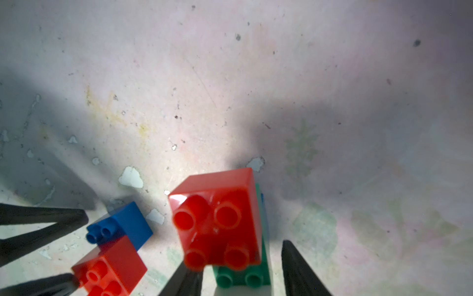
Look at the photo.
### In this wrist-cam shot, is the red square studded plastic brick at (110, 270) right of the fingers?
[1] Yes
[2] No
2

